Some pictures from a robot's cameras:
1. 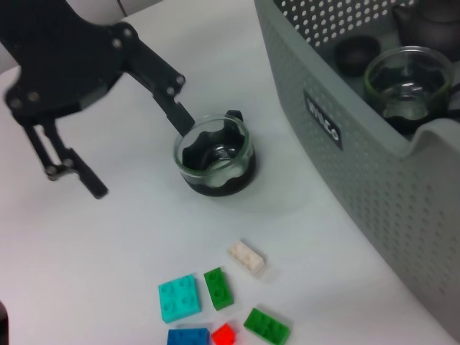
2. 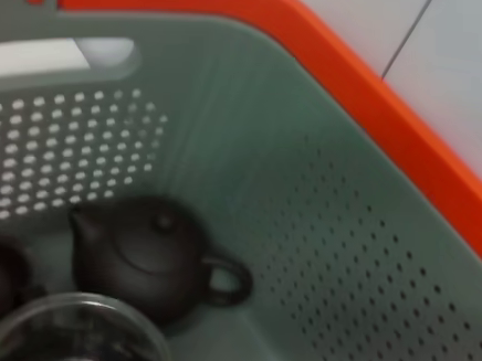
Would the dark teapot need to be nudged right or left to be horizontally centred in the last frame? Right.
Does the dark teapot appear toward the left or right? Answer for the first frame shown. Right.
